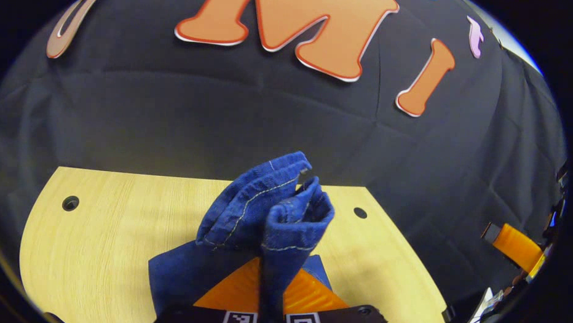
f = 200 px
Point <138, 290> is at a depth of 21 cm.
Looking at point <283, 313> and point <434, 153>, the one further back is point <434, 153>.
In this image, the depth of point <292, 85> is roughly 39 cm.
In camera coordinates, point <340, 219> has a depth of 62 cm.
For point <305, 301> versus point <326, 88>, closer to the camera is point <305, 301>.
Measured point to point, point <283, 313> and point <138, 290> are 36 cm apart.
